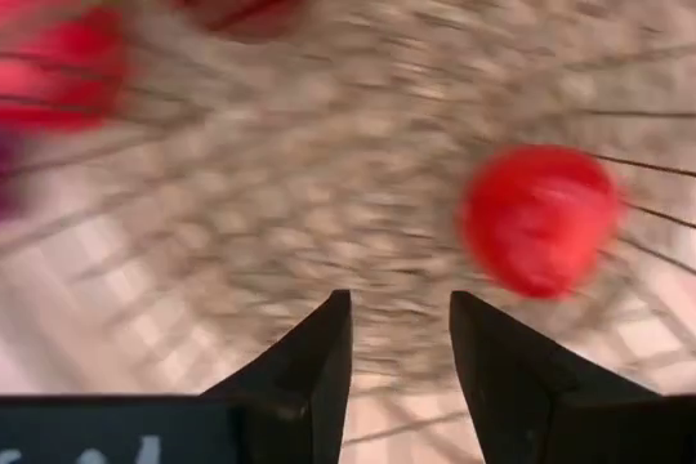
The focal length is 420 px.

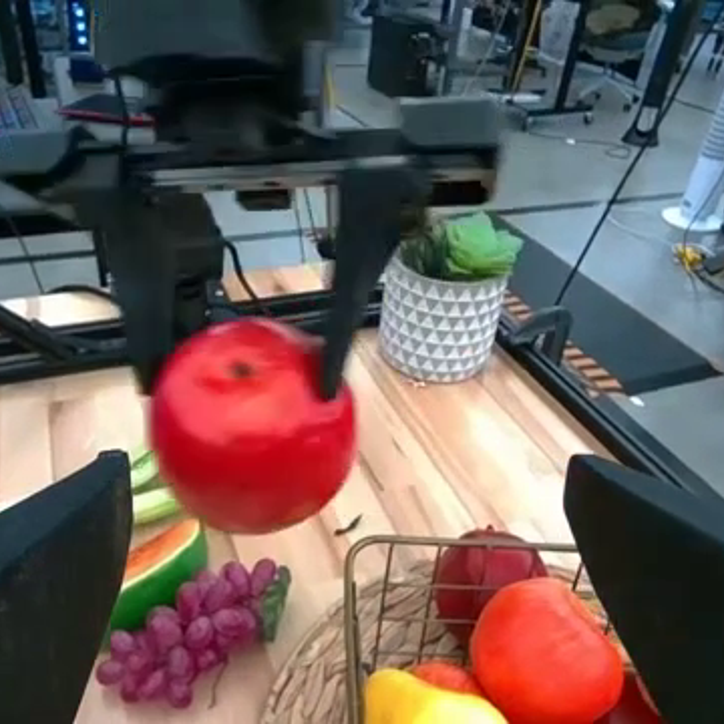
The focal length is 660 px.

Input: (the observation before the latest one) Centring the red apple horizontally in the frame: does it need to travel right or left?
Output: left
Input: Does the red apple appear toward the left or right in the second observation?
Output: left
